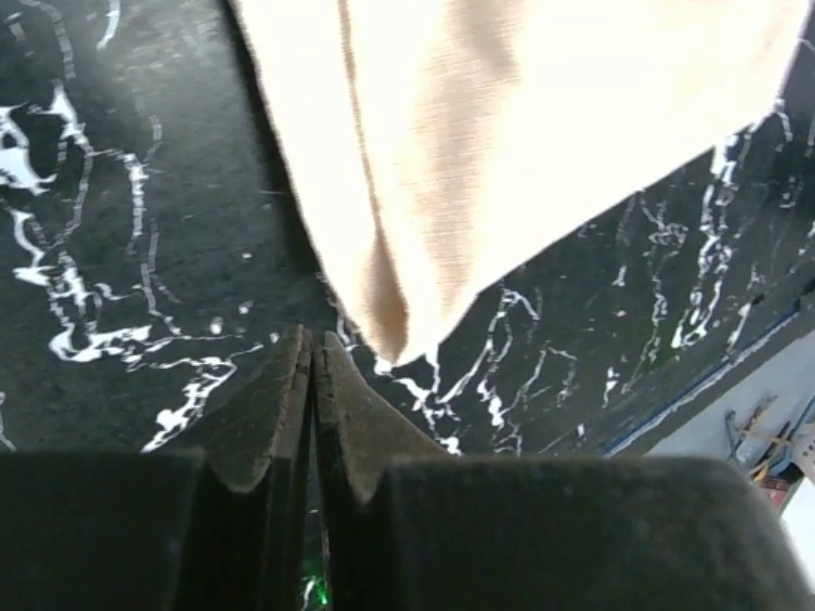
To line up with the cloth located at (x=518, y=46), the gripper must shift right.
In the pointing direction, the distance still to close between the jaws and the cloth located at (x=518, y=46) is 10.8 cm.
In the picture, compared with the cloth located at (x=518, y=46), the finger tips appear lower.
